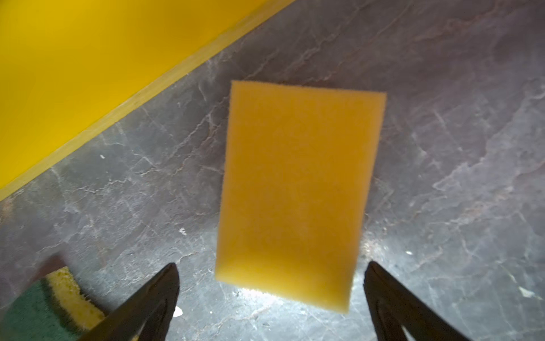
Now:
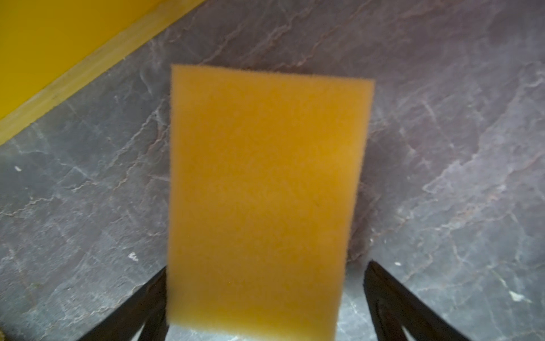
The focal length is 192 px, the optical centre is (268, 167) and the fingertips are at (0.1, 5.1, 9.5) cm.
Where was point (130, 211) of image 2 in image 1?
[183, 194]
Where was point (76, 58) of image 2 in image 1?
[156, 74]
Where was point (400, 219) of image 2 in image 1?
[412, 212]
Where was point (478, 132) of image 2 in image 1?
[485, 138]
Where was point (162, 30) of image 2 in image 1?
[218, 52]
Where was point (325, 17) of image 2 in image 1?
[348, 41]
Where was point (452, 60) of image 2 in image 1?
[460, 76]
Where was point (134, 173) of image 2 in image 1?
[188, 163]
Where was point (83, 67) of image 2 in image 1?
[159, 81]
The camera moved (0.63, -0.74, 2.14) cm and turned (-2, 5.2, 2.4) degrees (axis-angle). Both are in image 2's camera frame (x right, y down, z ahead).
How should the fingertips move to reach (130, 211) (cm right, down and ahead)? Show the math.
Match in image 1: (183, 194)
Lens distortion: small
With the camera's turn undone = (183, 194) rotated by (2, -5.2, -2.4) degrees = (163, 192)
Disparity in x = 163 - 130 = 33 px
Pixels from centre = 163 - 268 = -105 px
Depth = (focal length * move right - pixels from centre * move ahead) / disparity = (192 * 0.63 - (-105) * 2.14) / 33 = (120.96 - (-224.7)) / 33 = 345.66 / 33 = 10.5 cm
Right of the camera = (x - centre x) * depth / focal length = (130 - 268) * 10.5 / 192 = -7.5 cm
Down from the camera = (y - centre y) * depth / focal length = (211 - 167) * 10.5 / 192 = 2.4 cm
Offset = (right, down, depth) - fingertips = (-7.5, 2.4, 10.5) - (0.1, 5.1, 9.5) = (-7.6, -2.7, 1.0) cm
Between the fingers? no
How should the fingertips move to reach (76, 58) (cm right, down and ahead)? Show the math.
Match in image 1: (156, 74)
Lens distortion: small
With the camera's turn undone = (156, 74) rotated by (2, -5.2, -2.4) degrees = (125, 65)
Disparity in x = 125 - 76 = 49 px
Pixels from centre = 125 - 268 = -143 px
Depth = (focal length * move right - pixels from centre * move ahead) / disparity = (192 * 0.63 - (-143) * 2.14) / 49 = (120.96 - (-306.02)) / 49 = 426.98 / 49 = 8.7 cm
Right of the camera ≈ -8.8 cm
Down from the camera ≈ -4.6 cm
Offset = (right, down, depth) - fingertips = (-8.8, -4.6, 8.7) - (0.1, 5.1, 9.5) = (-8.9, -9.7, -0.8) cm
Between the fingers? no
